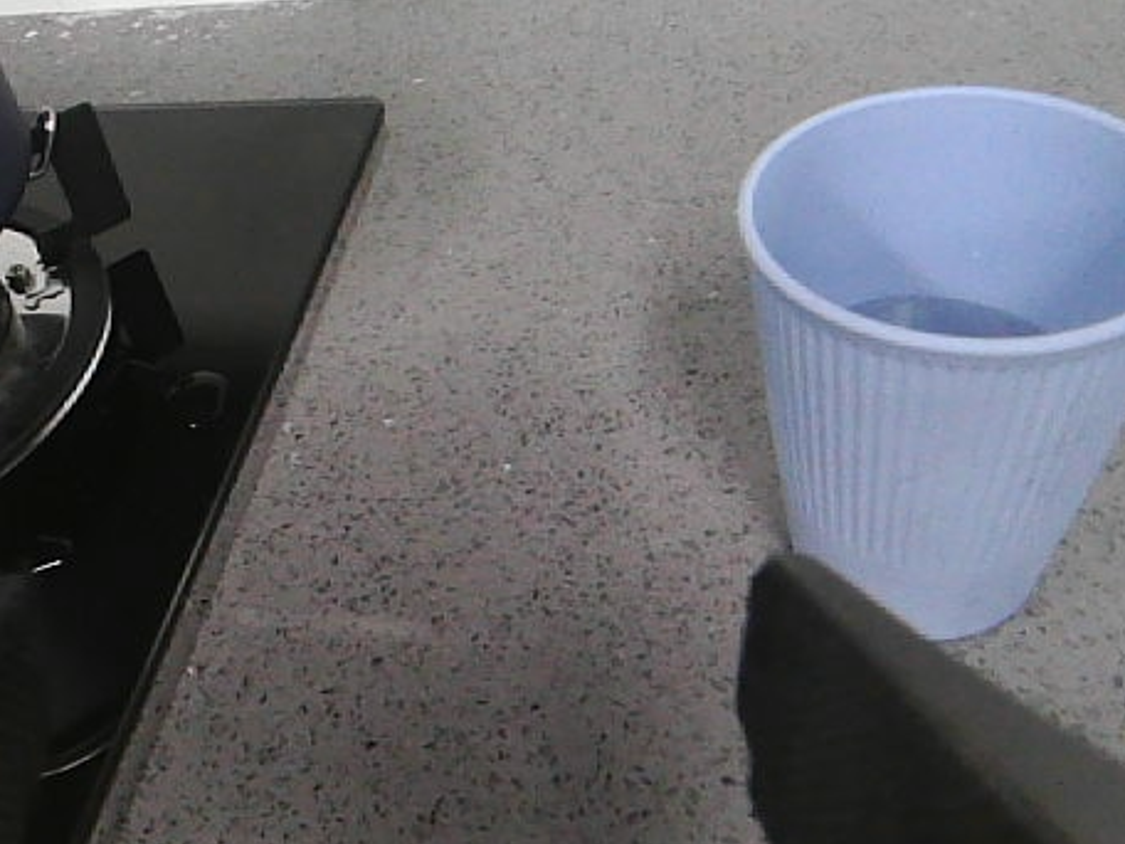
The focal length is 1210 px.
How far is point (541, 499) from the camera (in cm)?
33.6
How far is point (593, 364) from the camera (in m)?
0.372
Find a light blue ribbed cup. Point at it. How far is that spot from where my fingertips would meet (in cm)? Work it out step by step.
Where the fingertips would meet: at (416, 655), depth: about 11.7 cm
Light blue ribbed cup: at (965, 250), depth: about 27.8 cm
Ahead = object depth - fingertip depth = 27.8 - 11.7 = 16.1 cm
Right of the fingertips: about 12.9 cm
Down from the fingertips: about -4.8 cm
Total distance = sqrt(ahead^2 + right^2 + down^2) = sqrt(16.1^2 + 12.9^2 + (-4.8)^2) = 21.2 cm
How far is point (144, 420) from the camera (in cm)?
37.8
